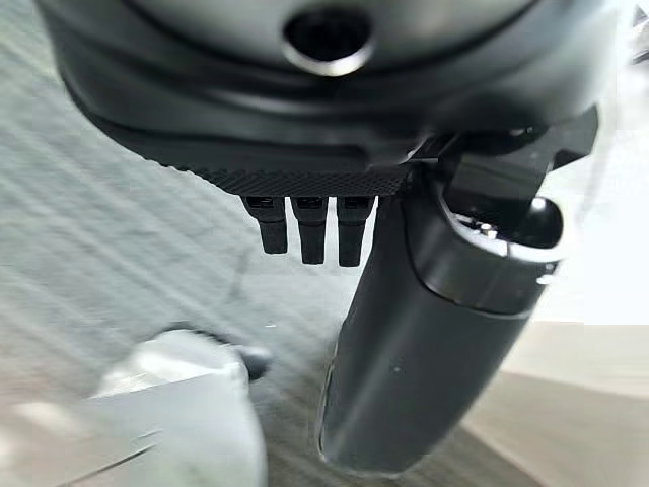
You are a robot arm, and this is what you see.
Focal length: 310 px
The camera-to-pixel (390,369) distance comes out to 0.08 m.
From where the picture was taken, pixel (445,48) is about 0.04 m away.
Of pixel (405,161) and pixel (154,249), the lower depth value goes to pixel (405,161).
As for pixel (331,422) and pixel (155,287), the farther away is pixel (155,287).
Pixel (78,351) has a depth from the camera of 0.51 m.
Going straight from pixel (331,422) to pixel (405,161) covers 0.08 m.
